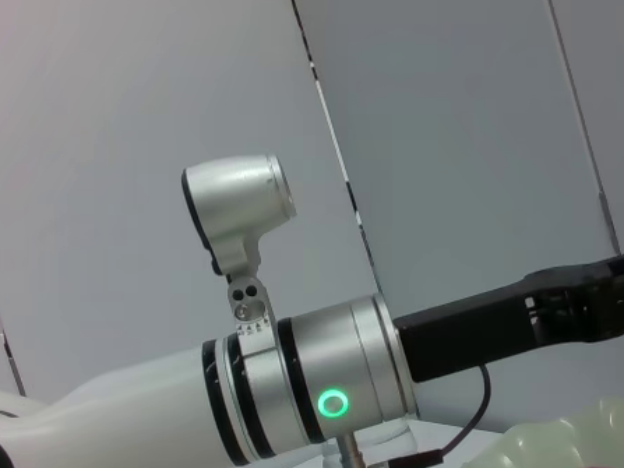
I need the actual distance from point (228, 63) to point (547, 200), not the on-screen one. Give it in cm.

41.2 centimeters

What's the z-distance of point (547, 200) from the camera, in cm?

67.9 centimeters

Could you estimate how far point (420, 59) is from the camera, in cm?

78.6 centimeters

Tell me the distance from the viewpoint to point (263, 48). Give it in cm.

95.4 centimeters

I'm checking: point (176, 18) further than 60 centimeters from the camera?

yes

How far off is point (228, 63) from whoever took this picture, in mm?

936 millimeters

